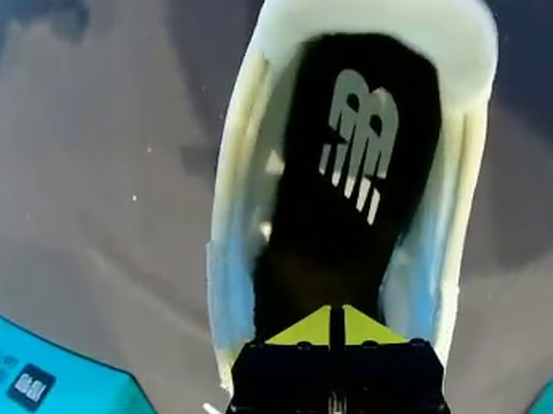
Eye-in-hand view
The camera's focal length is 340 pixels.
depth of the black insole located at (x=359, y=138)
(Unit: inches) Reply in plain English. From the lens, the black insole located at (x=359, y=138) is about 4.9 inches away.
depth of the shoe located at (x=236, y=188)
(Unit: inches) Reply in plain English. From the lens, the shoe located at (x=236, y=188) is about 3.8 inches away.
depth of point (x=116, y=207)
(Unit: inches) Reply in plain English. From the lens, point (x=116, y=207) is about 8.3 inches away.
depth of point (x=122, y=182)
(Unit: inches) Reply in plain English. From the lens, point (x=122, y=182) is about 7.9 inches away.
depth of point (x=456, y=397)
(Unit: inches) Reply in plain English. From the lens, point (x=456, y=397) is about 9.3 inches away.
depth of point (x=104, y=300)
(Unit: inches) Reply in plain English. From the lens, point (x=104, y=300) is about 10.0 inches away.
